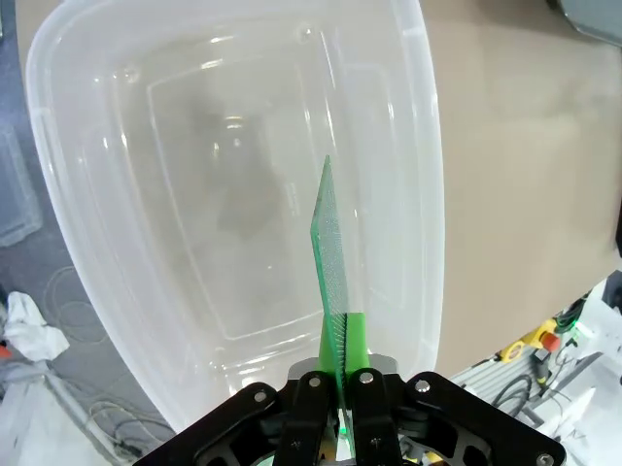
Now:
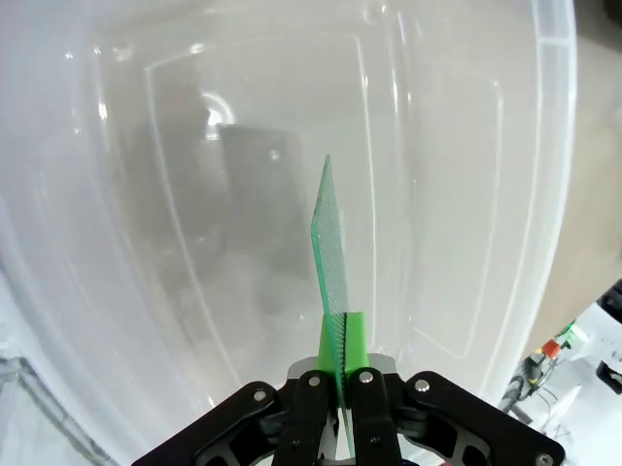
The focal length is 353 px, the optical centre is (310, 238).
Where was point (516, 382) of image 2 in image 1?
[523, 382]
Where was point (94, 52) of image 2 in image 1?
[113, 77]
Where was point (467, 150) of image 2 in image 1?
[378, 129]
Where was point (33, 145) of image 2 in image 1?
[73, 138]
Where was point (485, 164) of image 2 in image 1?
[389, 136]
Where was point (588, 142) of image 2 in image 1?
[545, 127]
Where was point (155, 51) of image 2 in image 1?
[153, 76]
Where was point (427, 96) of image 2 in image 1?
[350, 93]
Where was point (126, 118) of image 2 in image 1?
[136, 120]
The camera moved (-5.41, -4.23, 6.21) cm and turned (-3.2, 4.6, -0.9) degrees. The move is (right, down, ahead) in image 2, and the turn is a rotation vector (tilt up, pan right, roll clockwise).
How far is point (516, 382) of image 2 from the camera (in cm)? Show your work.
Same point in image 1: (523, 382)
Lens distortion: too large to triangulate
Depth by eye: about 83.5 cm
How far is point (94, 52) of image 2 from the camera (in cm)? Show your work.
Same point in image 1: (113, 77)
Lens distortion: too large to triangulate
Depth by eye: about 12.6 cm
